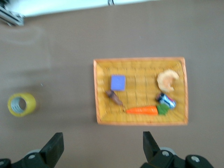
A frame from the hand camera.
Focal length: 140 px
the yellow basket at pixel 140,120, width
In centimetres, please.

39.9

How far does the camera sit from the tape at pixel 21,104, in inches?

26.9

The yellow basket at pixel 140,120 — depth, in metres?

0.598

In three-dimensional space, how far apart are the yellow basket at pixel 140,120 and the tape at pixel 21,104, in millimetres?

594

